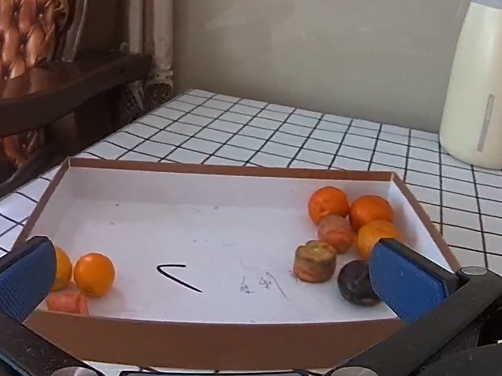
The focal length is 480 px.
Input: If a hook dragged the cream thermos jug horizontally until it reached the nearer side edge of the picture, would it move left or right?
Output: right
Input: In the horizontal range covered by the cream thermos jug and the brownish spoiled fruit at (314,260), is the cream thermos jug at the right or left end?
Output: right
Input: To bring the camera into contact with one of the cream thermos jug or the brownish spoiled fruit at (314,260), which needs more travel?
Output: the cream thermos jug
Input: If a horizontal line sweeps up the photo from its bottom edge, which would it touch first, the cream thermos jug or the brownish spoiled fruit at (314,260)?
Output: the brownish spoiled fruit
